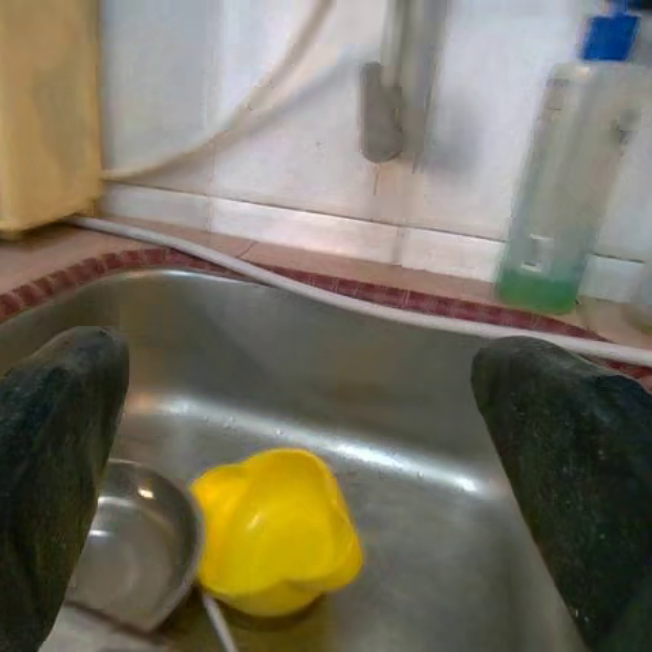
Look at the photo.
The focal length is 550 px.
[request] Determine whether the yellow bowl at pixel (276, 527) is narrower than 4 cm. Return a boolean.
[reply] False
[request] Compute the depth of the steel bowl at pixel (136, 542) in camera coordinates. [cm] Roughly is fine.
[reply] It's roughly 39 cm from the lens.
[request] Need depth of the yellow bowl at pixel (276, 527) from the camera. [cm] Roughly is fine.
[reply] The camera is 37 cm from the yellow bowl at pixel (276, 527).
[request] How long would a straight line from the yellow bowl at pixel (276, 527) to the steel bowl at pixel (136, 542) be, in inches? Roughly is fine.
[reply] Roughly 4 in.
